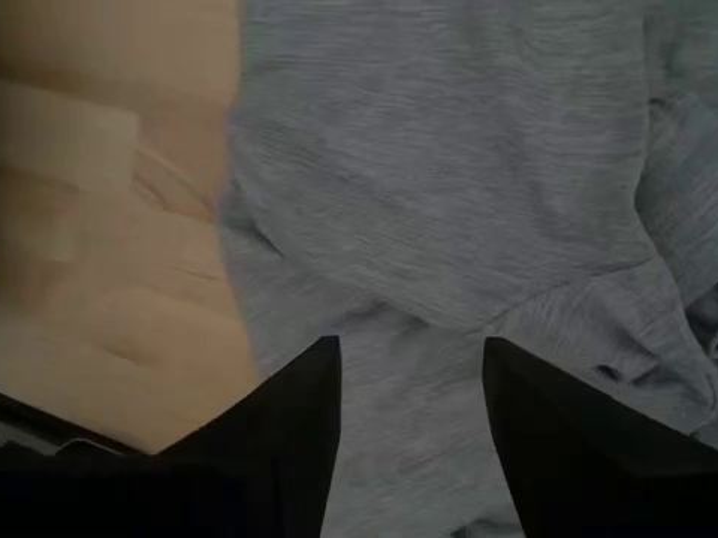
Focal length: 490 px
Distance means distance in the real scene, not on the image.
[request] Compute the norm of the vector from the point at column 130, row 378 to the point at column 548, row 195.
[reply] 0.250m
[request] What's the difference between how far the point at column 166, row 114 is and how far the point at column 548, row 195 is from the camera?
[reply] 0.052m
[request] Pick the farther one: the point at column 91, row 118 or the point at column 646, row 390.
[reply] the point at column 91, row 118
